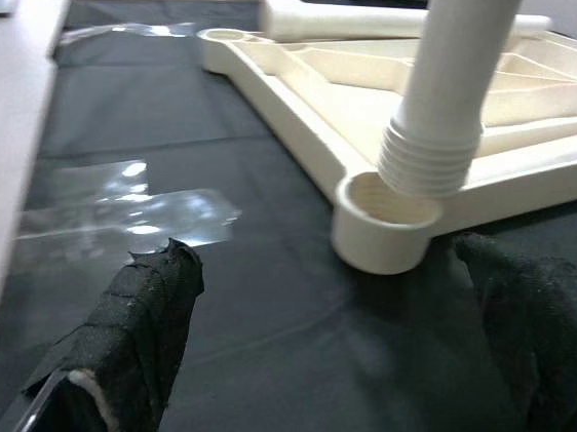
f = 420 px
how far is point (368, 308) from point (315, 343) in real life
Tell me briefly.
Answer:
Point (368, 308) lies at a distance from point (315, 343) of about 4 centimetres.
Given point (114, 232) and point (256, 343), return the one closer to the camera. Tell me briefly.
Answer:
Looking at point (114, 232) and point (256, 343), what sits nearer the lens is point (256, 343).
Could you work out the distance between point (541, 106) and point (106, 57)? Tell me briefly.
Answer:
The estimated distance from point (106, 57) to point (541, 106) is 46 centimetres.
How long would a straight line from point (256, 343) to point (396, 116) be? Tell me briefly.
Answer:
The distance separating point (256, 343) and point (396, 116) is roughly 12 centimetres.
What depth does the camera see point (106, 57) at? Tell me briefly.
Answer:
From the viewpoint of this photo, point (106, 57) is 49 centimetres away.
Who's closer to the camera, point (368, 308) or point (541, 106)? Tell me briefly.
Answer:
Between point (368, 308) and point (541, 106), the one that comes first in depth is point (368, 308).
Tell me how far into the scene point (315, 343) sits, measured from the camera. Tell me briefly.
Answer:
From the lens, point (315, 343) is about 19 centimetres away.
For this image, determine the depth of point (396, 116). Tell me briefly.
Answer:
The camera sees point (396, 116) at a depth of 19 centimetres.
